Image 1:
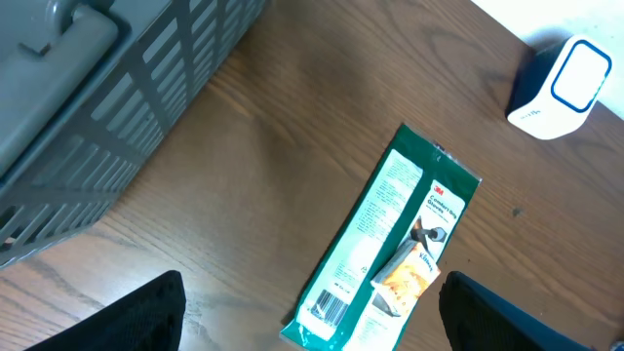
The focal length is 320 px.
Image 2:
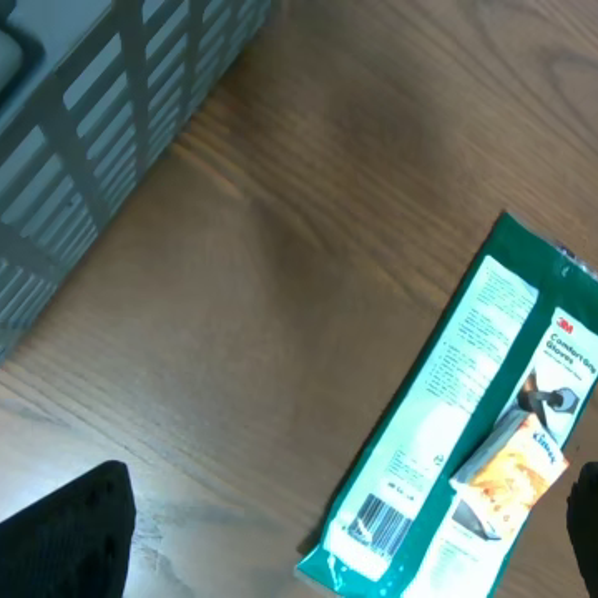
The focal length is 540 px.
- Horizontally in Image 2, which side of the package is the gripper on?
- left
